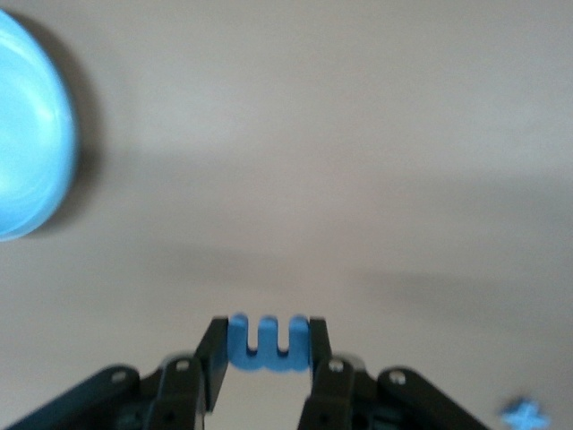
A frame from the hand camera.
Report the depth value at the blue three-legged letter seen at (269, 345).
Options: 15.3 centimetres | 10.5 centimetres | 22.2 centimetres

15.3 centimetres

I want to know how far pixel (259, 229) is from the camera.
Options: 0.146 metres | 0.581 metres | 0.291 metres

0.291 metres

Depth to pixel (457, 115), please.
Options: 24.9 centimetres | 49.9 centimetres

24.9 centimetres

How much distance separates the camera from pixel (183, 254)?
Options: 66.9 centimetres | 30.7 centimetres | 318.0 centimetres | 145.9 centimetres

30.7 centimetres

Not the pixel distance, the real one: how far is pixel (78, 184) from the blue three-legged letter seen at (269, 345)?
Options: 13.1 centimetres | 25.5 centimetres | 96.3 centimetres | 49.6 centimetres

25.5 centimetres

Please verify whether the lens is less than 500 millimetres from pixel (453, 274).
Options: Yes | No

Yes

